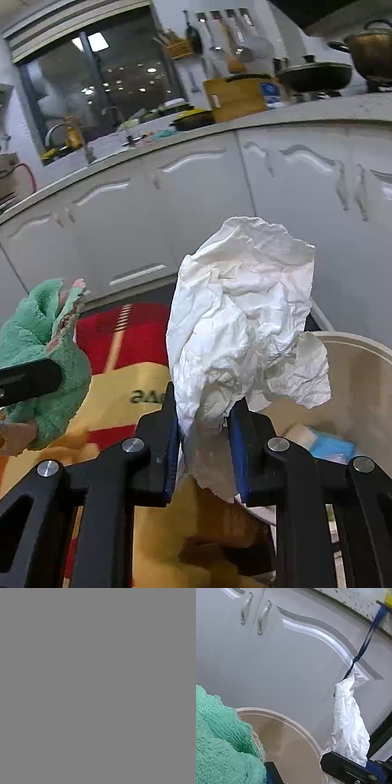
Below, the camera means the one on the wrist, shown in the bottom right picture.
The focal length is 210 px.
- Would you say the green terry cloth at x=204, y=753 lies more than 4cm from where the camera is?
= Yes.
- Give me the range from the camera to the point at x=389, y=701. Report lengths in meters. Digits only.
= 0.453
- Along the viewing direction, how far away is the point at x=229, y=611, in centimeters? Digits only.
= 64.0
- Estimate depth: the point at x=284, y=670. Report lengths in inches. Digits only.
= 23.2
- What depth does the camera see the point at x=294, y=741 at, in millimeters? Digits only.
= 482
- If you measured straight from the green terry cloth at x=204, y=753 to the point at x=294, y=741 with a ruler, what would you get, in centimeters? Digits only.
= 41.1
